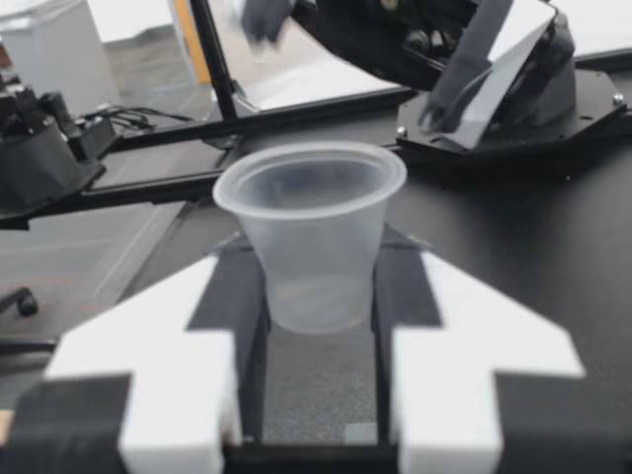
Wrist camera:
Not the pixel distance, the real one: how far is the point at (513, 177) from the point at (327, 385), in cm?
28.2 cm
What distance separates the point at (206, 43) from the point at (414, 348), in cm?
75.9 cm
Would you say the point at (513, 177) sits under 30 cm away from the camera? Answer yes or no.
no
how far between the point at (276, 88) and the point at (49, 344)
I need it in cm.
110.6 cm
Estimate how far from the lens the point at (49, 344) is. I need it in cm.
162.8 cm
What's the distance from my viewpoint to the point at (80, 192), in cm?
71.1 cm
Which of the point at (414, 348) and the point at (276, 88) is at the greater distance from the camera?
the point at (276, 88)
